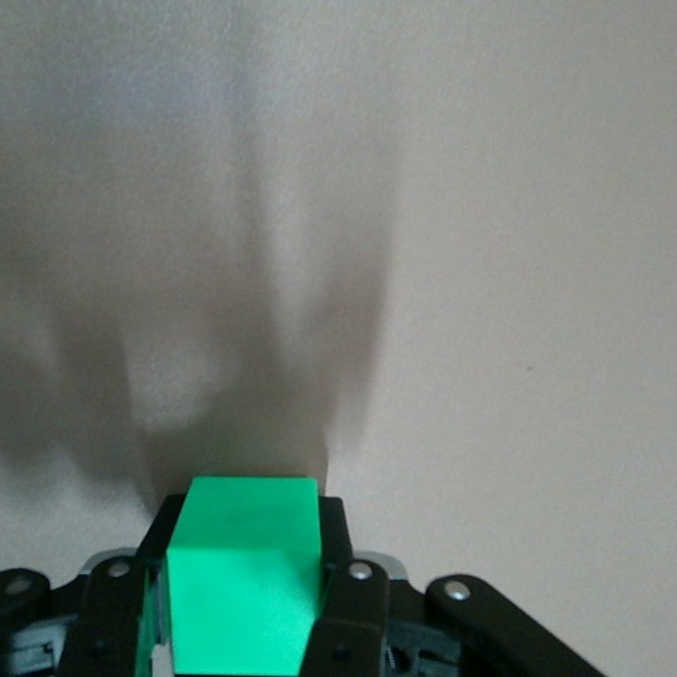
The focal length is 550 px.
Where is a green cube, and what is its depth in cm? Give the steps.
Location: (244, 571)
Endpoints: (165, 576), (322, 576)
Apparent size = 322 - 165 = 157 px
Physical size ≈ 3.5 cm
Distance from the camera = focal length · physical size / apparent size = 550 · 3.5 / 157 = 12.3 cm
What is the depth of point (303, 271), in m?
0.15
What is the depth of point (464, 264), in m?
0.15
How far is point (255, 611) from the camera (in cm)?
12.1
